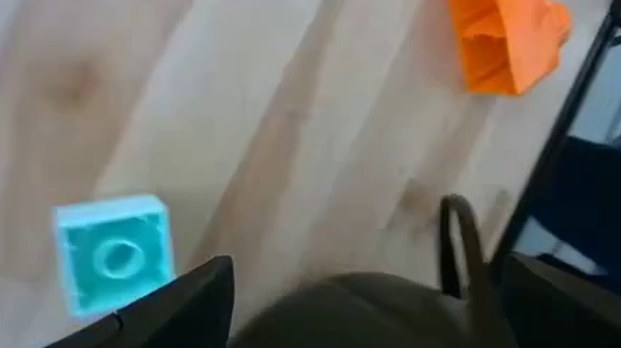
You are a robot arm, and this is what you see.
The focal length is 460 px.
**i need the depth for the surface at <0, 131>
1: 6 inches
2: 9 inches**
1

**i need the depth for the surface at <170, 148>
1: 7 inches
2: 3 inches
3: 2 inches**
1

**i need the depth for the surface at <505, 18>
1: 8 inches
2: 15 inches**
1

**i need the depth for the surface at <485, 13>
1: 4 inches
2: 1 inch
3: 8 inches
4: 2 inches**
3

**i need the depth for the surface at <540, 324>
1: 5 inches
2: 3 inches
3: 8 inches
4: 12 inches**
2

